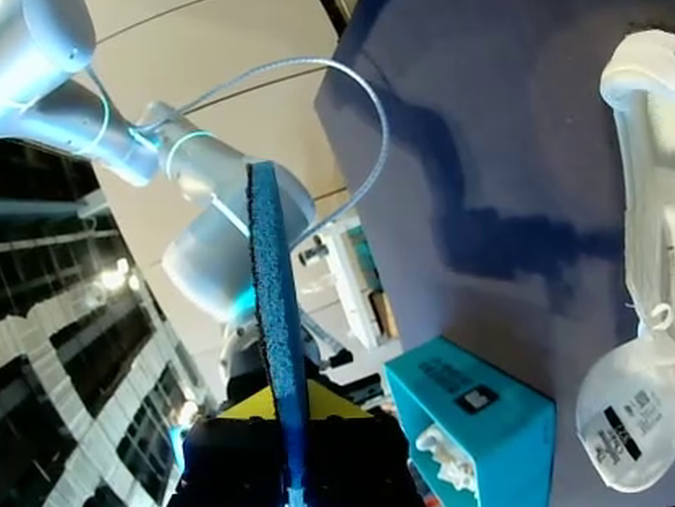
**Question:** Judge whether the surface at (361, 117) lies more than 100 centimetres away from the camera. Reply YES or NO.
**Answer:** NO

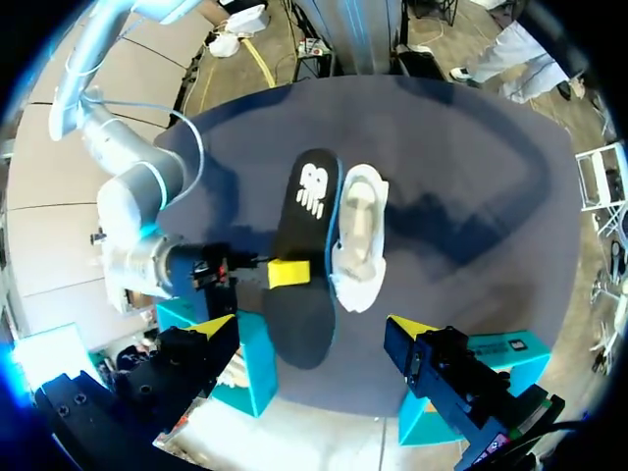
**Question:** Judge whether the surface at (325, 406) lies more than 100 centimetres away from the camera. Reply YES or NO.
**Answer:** NO

